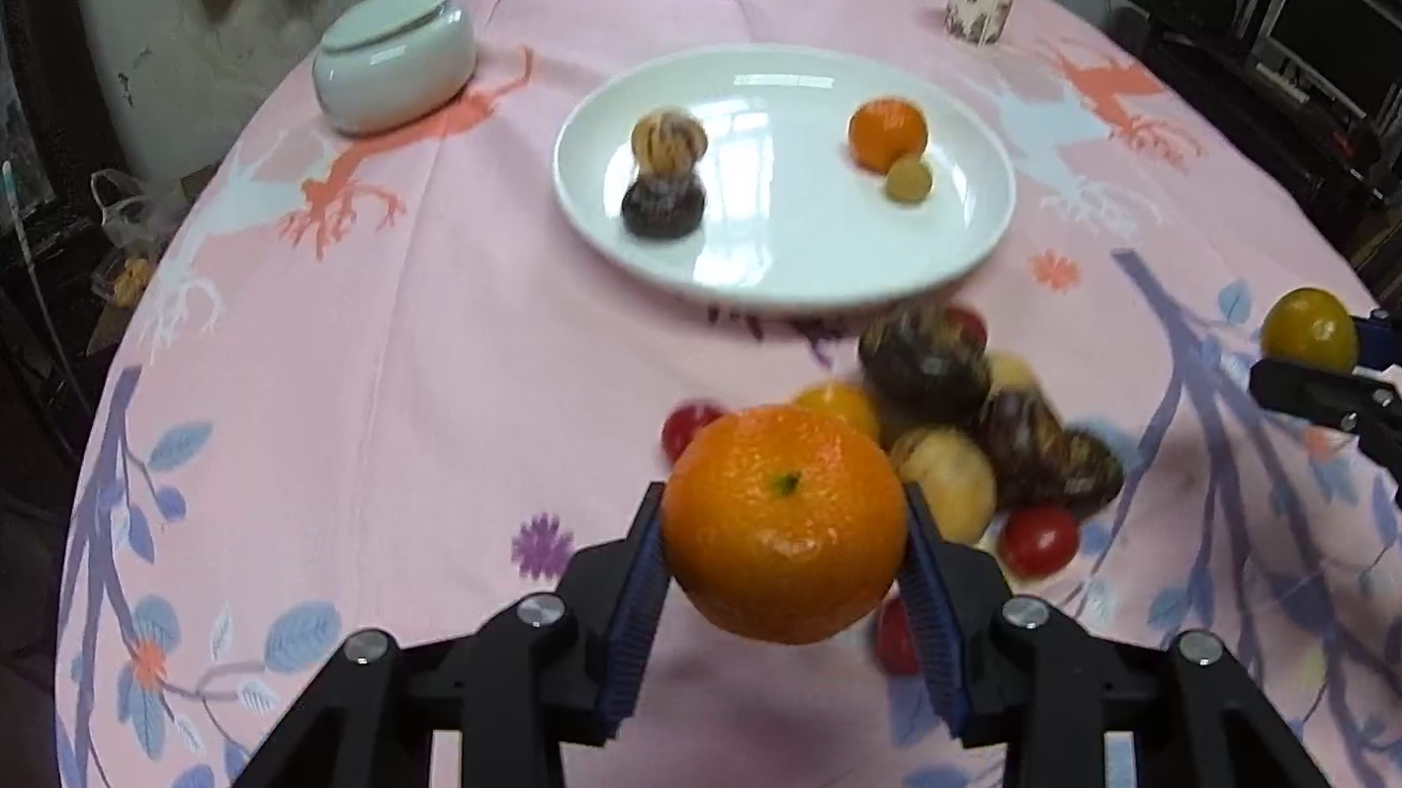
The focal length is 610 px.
(1) If I flick the white jar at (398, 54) sideways toward whichever left-or-right border of the image is closest, does it go left or right?
Options: right | left
Solution: left
(2) From the viewpoint of someone looking back toward the camera, is the white jar on their left or right?
Options: right | left
Solution: right
(3) Is a small cleared corner of the counter enough for the dark brown fruit at (657, 206) if it's enough for the white jar?
Options: yes | no
Solution: yes
